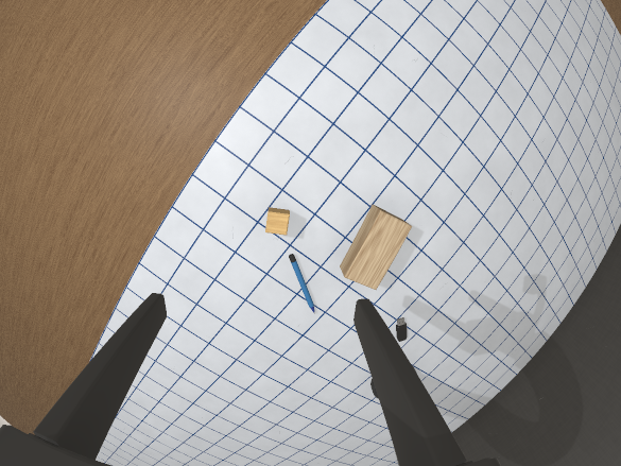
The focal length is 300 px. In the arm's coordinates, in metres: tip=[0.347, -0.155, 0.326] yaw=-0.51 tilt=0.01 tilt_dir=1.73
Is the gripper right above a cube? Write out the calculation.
Cube: pixel (277, 221)
Spot straight below the gripper: (273, 206)
Gap right in the image ~ 0.006 m
Gap up in the image ~ -0.014 m
Image right, in the arm's axes = (cos(yaw), sin(yaw)) = (cos(-0.51), sin(-0.51)) = (0.873, -0.488)
Image up, in the arm's axes = (-sin(yaw), cos(yaw)) = (0.488, 0.873)
Move = gap right * image right + gap up * image up = 0.006 * (0.873, -0.488) + (-0.014) * (0.488, 0.873) = (-0.002, -0.015) m
New position = tip + move = (0.347, -0.155) + (-0.002, -0.015) = (0.345, -0.170) m
Distance to move = sqrt((-0.002)**2 + (-0.015)**2) = 0.015 m
Lined up (within 0.02 m)? 0.015 < 0.02, so yes
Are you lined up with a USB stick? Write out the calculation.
USB stick: pixel (401, 329)
Spot straight below the gripper: (273, 206)
Gap right in the image ~ 0.214 m
Gap up in the image ~ -0.200 m
Image right, in the arm's axes = (cos(yaw), sin(yaw)) = (cos(-0.51), sin(-0.51)) = (0.873, -0.488)
Image up, in the arm's axes = (-sin(yaw), cos(yaw)) = (0.488, 0.873)
Move = gap right * image right + gap up * image up = 0.214 * (0.873, -0.488) + (-0.200) * (0.488, 0.873) = (0.089, -0.279) m
New position = tip + move = (0.347, -0.155) + (0.089, -0.279) = (0.436, -0.434) m
Distance to move = sqrt(0.089**2 + (-0.279)**2) = 0.293 m
Lined up (within 0.02 m)? 0.293 >= 0.02, so no
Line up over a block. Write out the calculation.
Block: pixel (375, 247)
Spot straight below the gripper: (273, 206)
Gap right in the image ~ 0.134 m
Gap up in the image ~ -0.043 m
Image right, in the arm's axes = (cos(yaw), sin(yaw)) = (cos(-0.51), sin(-0.51)) = (0.873, -0.488)
Image up, in the arm's axes = (-sin(yaw), cos(yaw)) = (0.488, 0.873)
Move = gap right * image right + gap up * image up = 0.134 * (0.873, -0.488) + (-0.043) * (0.488, 0.873) = (0.096, -0.103) m
New position = tip + move = (0.347, -0.155) + (0.096, -0.103) = (0.443, -0.258) m
Distance to move = sqrt(0.096**2 + (-0.103)**2) = 0.141 m
Lined up before the move (within 0.02 m)? 0.141 >= 0.02, so no
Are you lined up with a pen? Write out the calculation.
Pen: pixel (302, 281)
Spot straight below the gripper: (273, 206)
Gap right in the image ~ 0.043 m
Gap up in the image ~ -0.108 m
Image right, in the arm's axes = (cos(yaw), sin(yaw)) = (cos(-0.51), sin(-0.51)) = (0.873, -0.488)
Image up, in the arm's axes = (-sin(yaw), cos(yaw)) = (0.488, 0.873)
Move = gap right * image right + gap up * image up = 0.043 * (0.873, -0.488) + (-0.108) * (0.488, 0.873) = (-0.015, -0.115) m
New position = tip + move = (0.347, -0.155) + (-0.015, -0.115) = (0.332, -0.270) m
Distance to move = sqrt((-0.015)**2 + (-0.115)**2) = 0.116 m
Lined up (within 0.02 m)? 0.116 >= 0.02, so no
